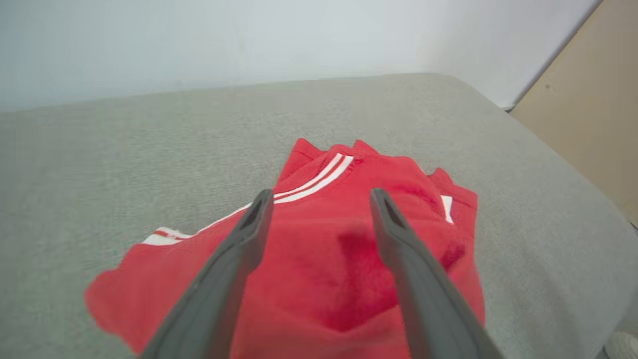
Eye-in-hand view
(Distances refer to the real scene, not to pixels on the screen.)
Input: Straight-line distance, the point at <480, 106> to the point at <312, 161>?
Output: 40.4 centimetres or so.
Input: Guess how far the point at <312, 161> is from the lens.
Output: Looks like 26.0 centimetres.
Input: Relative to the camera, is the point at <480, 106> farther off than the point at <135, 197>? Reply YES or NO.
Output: YES
